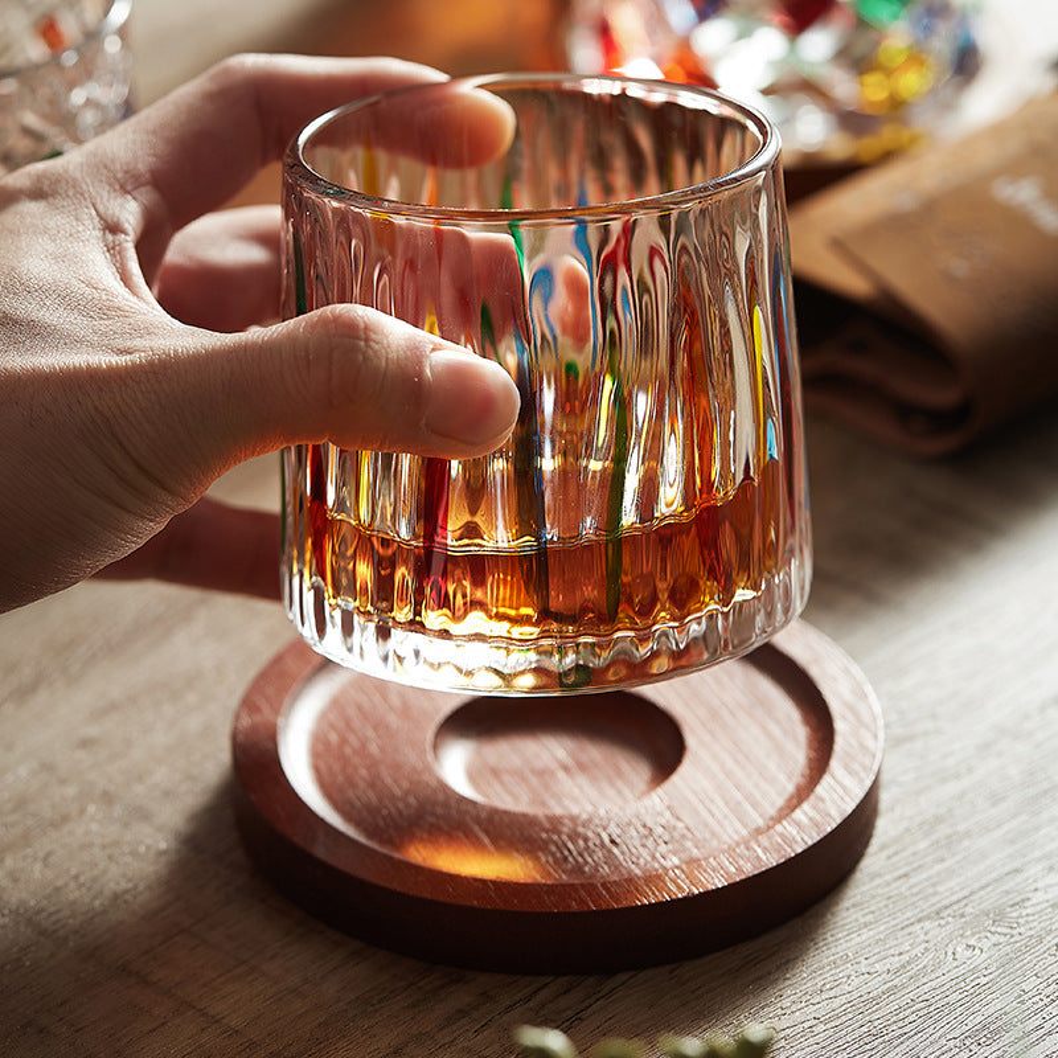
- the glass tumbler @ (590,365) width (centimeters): 7.9
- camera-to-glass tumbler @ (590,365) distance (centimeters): 33.9
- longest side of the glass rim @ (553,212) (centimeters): 7.3
